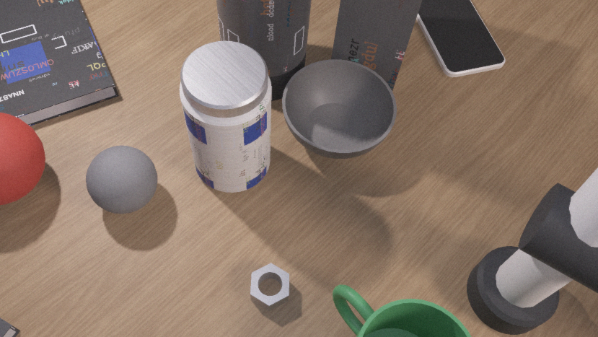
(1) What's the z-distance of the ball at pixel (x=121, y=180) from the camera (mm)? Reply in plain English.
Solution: The camera is 464 mm from the ball at pixel (x=121, y=180).
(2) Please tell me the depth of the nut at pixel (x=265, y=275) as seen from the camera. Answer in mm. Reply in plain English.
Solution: About 476 mm from the camera.
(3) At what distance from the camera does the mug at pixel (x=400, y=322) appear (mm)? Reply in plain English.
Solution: That's 451 mm.
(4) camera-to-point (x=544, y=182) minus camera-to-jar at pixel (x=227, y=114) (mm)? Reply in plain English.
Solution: Looks like 135 mm.
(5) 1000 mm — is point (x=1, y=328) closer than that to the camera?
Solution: yes
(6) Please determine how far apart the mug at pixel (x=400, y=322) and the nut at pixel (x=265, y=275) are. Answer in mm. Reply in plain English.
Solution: Approximately 119 mm.
